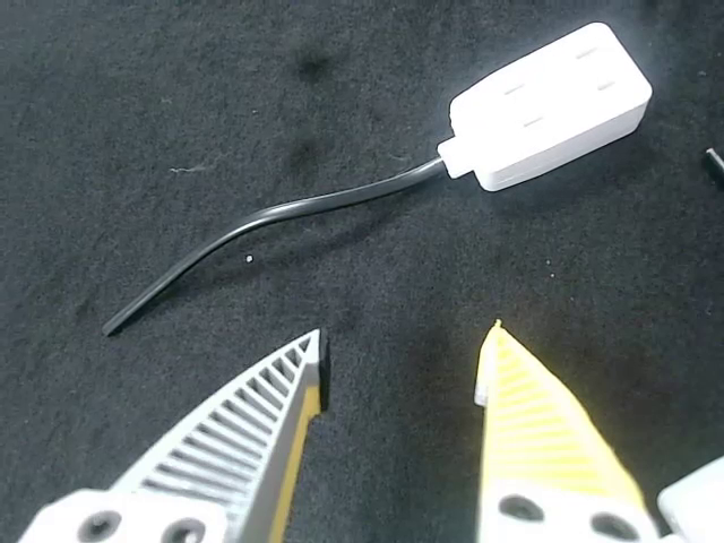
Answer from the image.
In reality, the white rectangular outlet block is 1.3 in wide.
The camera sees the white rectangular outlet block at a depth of 5.7 in.
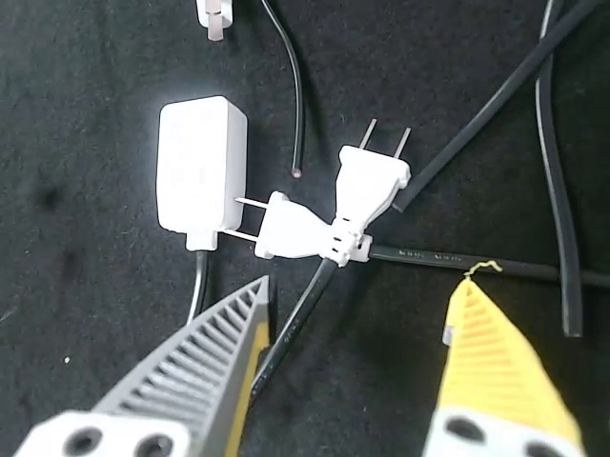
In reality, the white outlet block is 1.3 in wide.
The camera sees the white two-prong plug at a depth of 5.7 in.
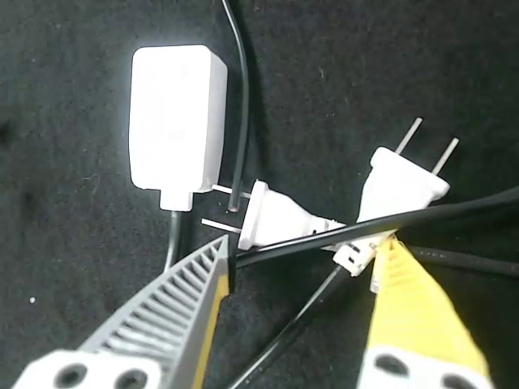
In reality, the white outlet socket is 1.3 in wide.
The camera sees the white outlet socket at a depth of 5.0 in.
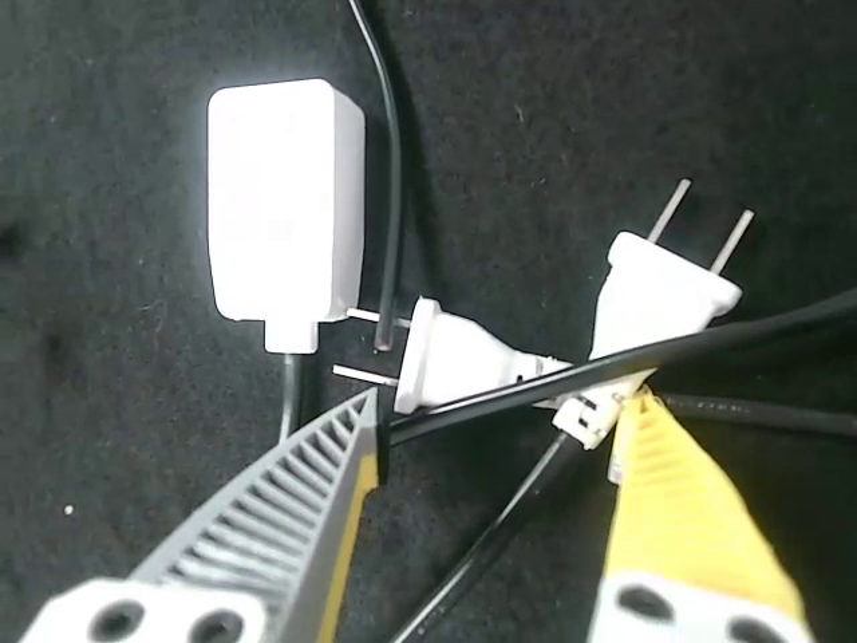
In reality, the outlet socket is 1.3 in wide.
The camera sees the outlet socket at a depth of 5.0 in.
